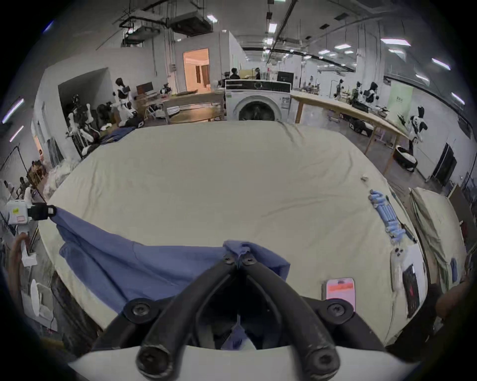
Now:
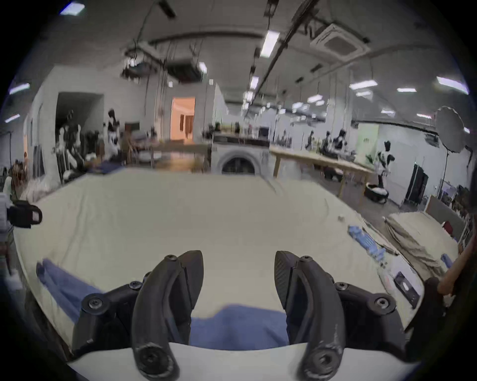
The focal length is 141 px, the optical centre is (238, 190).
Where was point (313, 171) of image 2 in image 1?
[341, 120]
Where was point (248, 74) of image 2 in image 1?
[264, 20]
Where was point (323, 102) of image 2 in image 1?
[352, 51]
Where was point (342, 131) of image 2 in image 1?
[374, 84]
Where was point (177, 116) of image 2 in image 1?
[191, 68]
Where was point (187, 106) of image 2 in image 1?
[201, 57]
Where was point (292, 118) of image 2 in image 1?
[319, 64]
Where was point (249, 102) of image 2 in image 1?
[269, 48]
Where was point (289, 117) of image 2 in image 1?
[316, 63]
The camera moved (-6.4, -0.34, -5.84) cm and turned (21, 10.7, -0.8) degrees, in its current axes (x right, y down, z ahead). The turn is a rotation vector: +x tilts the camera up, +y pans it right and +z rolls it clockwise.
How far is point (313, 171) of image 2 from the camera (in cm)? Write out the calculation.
Match in image 1: (341, 120)
Lens distortion: too large to triangulate
Estimated depth ≈ 439.7 cm
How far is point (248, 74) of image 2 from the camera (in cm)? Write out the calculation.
Match in image 1: (264, 20)
Lens distortion: too large to triangulate
Estimated depth ≈ 635.1 cm
